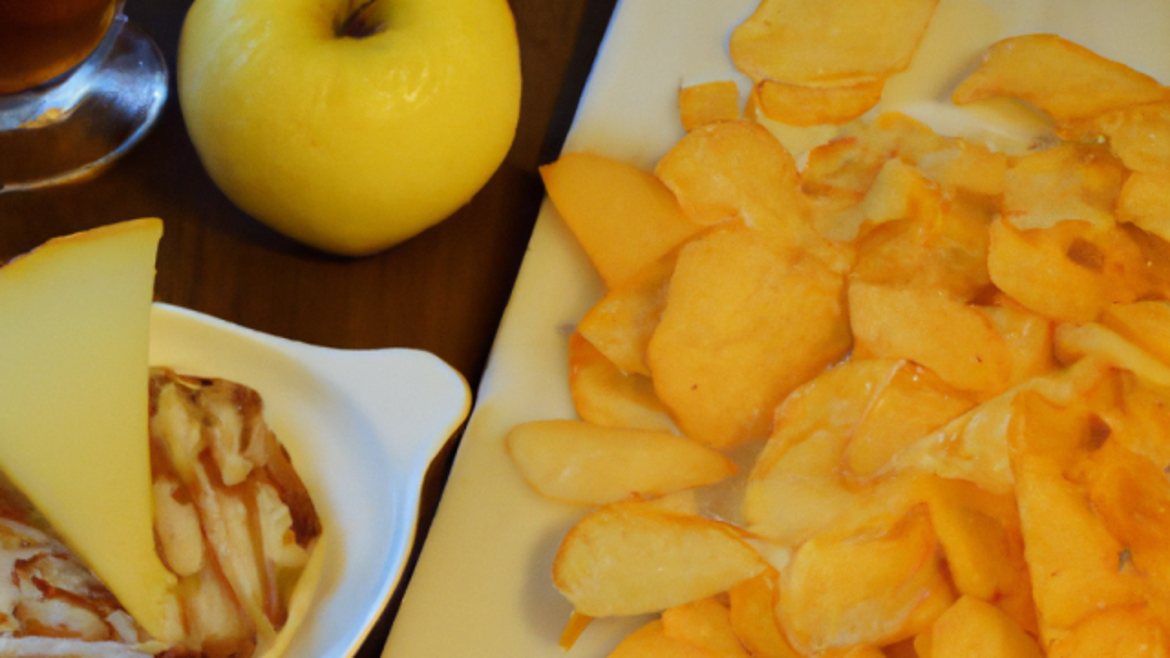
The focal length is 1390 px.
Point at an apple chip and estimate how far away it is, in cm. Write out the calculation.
Pixel: (609, 461)
Edges: (509, 452), (735, 470)
Span in pixels = sqrt((735 - 509)**2 + (470 - 452)**2) = 227 px
Actual span ~ 5.0 cm
Depth = focal length * actual span / span in pixels = 1390 * 5.0 / 227 = 30.6 cm
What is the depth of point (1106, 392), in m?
0.310
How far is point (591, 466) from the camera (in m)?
0.306
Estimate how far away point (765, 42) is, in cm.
35.6
